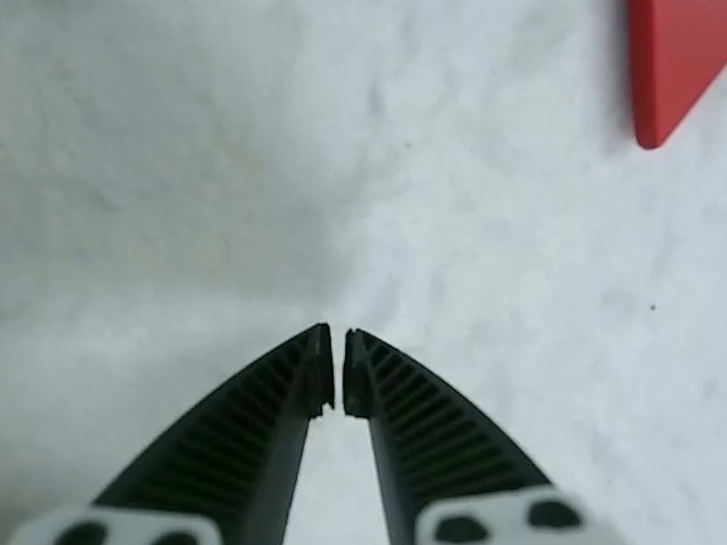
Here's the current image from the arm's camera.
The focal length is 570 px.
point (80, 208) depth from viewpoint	0.133 m.
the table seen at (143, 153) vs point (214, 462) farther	The table seen at (143, 153).
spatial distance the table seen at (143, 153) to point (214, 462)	0.074 m.
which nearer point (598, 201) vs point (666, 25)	Point (666, 25).
